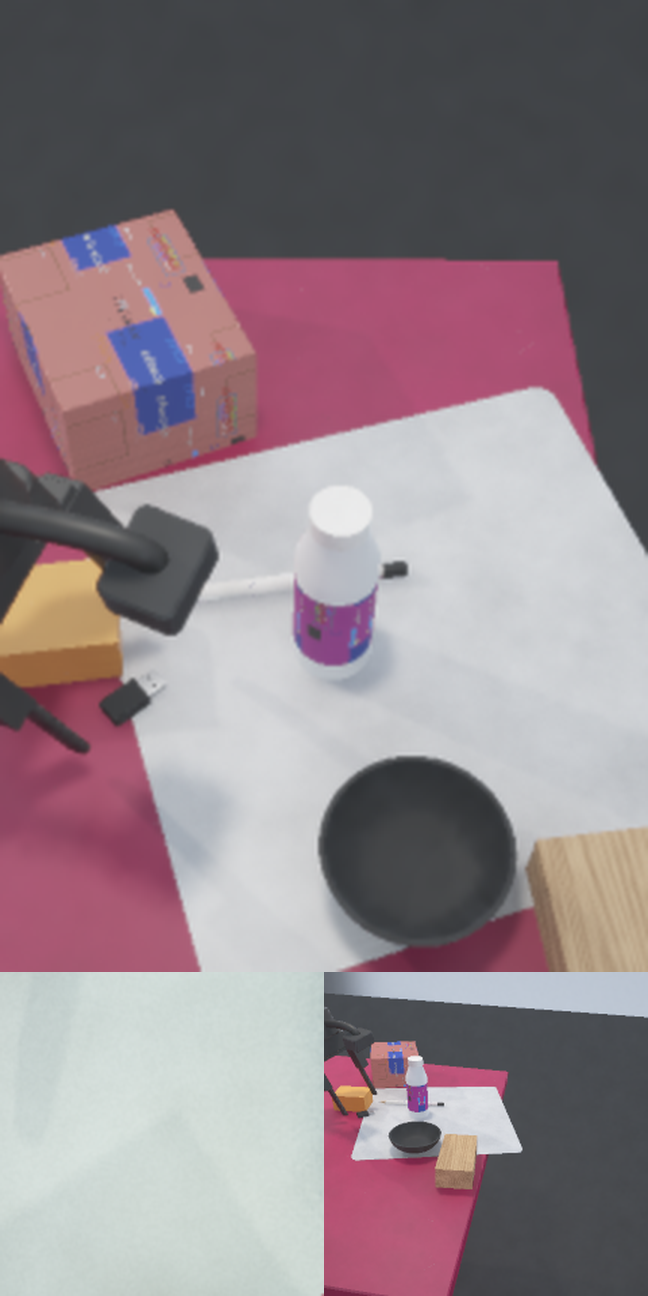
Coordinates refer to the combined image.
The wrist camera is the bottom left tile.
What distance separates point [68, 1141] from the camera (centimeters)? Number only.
16.6

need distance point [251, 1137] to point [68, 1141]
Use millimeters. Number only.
35

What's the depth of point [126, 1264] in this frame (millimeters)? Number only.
164

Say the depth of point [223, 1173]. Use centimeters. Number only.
16.2

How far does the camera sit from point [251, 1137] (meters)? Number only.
0.161

